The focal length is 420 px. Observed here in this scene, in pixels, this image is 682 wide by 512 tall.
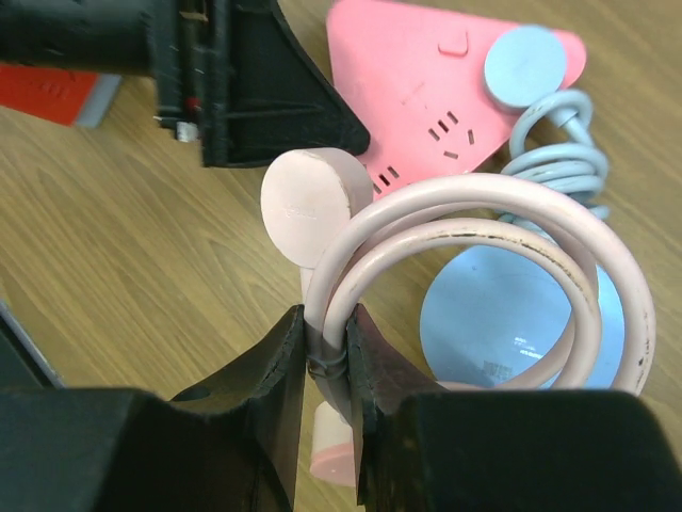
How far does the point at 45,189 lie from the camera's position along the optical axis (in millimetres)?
348

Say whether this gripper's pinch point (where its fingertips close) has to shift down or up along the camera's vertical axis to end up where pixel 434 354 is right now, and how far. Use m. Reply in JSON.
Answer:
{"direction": "down", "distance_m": 0.033}

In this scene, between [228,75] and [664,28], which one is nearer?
[228,75]

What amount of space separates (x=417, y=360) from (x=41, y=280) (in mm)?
318

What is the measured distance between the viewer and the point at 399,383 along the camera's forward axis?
80 mm

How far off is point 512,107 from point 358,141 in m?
0.076

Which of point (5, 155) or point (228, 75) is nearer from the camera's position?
point (228, 75)

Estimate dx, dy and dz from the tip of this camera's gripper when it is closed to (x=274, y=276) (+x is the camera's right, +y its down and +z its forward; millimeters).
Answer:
(-42, -7, 141)

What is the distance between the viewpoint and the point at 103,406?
0.034 meters

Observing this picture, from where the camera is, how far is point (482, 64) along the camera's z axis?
0.693ft

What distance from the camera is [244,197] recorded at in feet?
0.966

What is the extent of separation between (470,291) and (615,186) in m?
0.102

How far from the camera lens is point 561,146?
19.7 centimetres

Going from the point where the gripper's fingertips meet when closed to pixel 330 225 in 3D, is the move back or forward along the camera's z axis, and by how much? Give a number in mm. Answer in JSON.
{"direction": "back", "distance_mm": 26}

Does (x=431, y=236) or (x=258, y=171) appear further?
(x=258, y=171)

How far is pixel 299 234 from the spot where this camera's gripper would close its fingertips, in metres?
0.034

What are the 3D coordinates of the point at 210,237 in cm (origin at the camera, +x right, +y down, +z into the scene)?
(-9.6, -1.6, 30.4)

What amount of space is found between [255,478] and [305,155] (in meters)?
0.085

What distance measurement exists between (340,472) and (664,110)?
245 millimetres

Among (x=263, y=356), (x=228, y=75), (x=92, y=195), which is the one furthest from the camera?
(x=92, y=195)

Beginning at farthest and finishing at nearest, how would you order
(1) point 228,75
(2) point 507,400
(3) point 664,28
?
1. (3) point 664,28
2. (1) point 228,75
3. (2) point 507,400

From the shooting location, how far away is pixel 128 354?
328 mm

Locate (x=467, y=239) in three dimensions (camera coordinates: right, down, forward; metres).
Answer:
(0.033, -0.005, 0.111)

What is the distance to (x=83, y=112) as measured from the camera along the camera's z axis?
1.012 ft

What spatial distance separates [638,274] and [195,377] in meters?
0.289

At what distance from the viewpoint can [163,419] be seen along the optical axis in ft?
0.126

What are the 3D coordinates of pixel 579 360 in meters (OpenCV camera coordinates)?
(0.070, 0.030, 0.124)
